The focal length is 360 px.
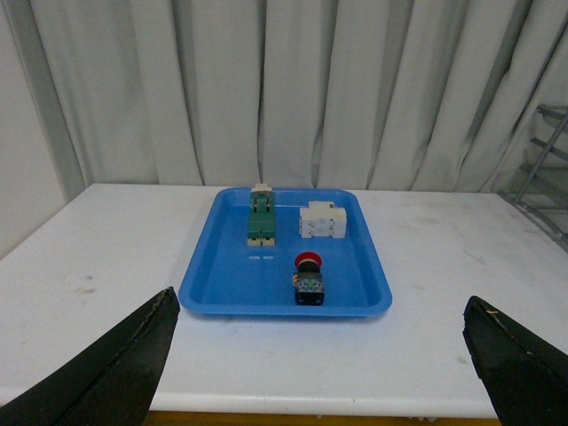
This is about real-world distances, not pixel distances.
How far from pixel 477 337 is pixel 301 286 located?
0.357 m

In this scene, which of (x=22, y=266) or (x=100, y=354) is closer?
(x=100, y=354)

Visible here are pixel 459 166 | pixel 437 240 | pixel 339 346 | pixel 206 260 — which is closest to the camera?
pixel 339 346

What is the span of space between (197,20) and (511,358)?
635 mm

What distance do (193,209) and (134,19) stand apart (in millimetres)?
332

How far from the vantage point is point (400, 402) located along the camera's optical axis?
35.3 centimetres

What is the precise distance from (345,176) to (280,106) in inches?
7.57

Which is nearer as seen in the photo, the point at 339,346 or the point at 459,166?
the point at 339,346

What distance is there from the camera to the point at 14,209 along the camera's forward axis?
0.568m

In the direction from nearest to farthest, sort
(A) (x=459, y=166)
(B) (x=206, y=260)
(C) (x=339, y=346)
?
(C) (x=339, y=346), (B) (x=206, y=260), (A) (x=459, y=166)

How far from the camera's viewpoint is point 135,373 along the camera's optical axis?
7.8 cm

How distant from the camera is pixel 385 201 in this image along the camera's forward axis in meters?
0.712

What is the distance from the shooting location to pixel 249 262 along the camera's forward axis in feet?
1.759

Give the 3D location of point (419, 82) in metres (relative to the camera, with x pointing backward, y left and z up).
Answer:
(-0.627, -0.242, 0.241)

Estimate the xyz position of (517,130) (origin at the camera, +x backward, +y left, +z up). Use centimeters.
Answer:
(-66.3, -44.2, 16.7)

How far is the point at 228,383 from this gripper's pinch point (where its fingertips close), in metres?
0.309

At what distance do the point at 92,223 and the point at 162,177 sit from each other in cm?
16.5

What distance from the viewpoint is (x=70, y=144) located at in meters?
0.697

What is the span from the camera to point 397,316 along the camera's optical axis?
1.470 feet

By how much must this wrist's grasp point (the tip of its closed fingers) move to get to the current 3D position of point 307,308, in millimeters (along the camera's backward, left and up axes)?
(-315, -19, -85)

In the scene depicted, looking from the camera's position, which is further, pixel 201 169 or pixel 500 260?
pixel 201 169

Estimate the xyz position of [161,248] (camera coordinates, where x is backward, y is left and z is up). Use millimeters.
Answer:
(-566, 196, -48)

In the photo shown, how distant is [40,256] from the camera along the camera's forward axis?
21.36 inches

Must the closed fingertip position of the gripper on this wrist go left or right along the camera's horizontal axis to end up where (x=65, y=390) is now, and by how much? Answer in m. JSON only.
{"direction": "left", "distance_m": 0.048}

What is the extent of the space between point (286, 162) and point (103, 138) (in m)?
0.366

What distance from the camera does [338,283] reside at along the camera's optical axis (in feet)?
1.634

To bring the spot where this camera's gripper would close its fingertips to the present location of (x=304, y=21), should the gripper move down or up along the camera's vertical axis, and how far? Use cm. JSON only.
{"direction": "up", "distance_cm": 33.9}
